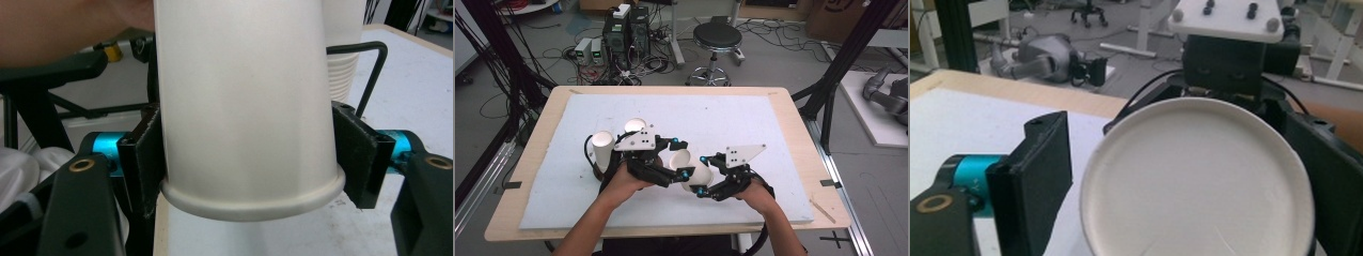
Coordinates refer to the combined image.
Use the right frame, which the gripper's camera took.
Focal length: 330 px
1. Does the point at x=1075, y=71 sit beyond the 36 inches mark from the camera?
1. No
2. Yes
2
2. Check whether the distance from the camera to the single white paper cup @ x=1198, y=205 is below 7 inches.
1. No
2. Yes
2
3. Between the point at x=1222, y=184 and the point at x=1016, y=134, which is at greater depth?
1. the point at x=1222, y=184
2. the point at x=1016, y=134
2
